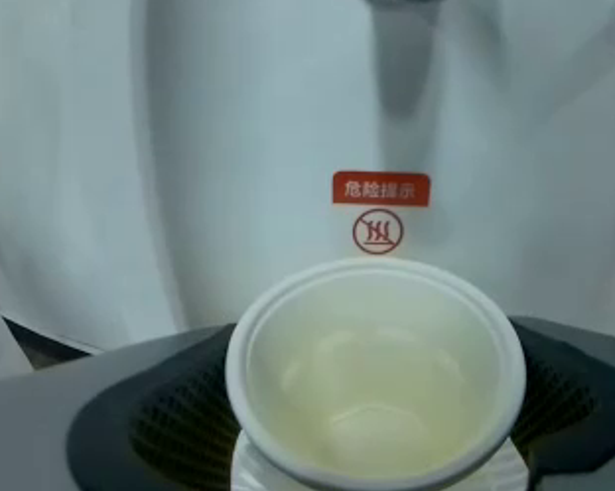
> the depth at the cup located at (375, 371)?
Estimated at 11.0 cm.
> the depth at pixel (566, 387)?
Estimated at 6.2 cm.
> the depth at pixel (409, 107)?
Estimated at 8.1 cm.
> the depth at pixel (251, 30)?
Estimated at 7.7 cm.
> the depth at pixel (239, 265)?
Estimated at 11.5 cm.
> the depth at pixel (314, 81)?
Estimated at 8.2 cm.
